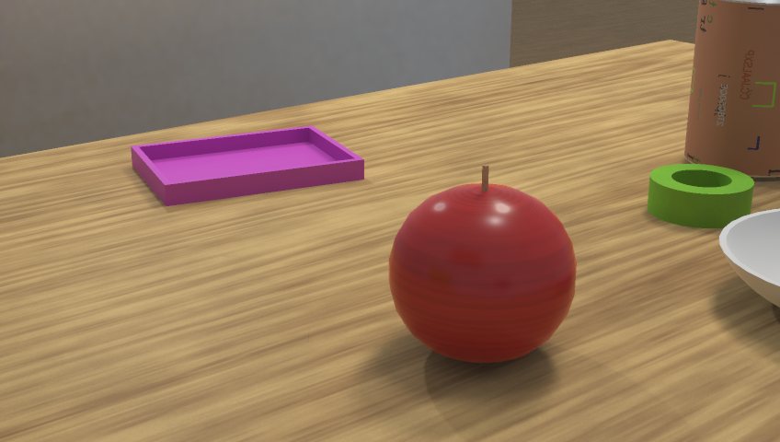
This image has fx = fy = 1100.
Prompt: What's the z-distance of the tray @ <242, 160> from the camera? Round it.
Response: 68 centimeters

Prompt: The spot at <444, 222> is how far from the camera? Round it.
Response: 41 centimeters

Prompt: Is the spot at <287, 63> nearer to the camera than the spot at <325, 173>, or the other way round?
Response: the spot at <325, 173>

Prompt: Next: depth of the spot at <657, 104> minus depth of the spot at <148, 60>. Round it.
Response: -16 centimeters

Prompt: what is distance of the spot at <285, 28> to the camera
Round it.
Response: 108 centimeters

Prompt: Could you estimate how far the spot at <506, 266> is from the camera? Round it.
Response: 40 centimeters

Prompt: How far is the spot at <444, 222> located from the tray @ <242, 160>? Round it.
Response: 30 centimeters

